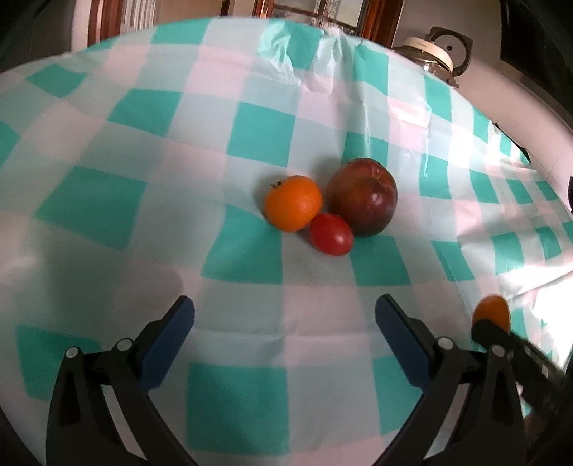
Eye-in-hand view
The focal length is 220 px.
| point (186, 275) depth (from camera) | 5.1 inches |
| further back: point (110, 143) or the table at (107, 201) | point (110, 143) |
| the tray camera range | not in frame |
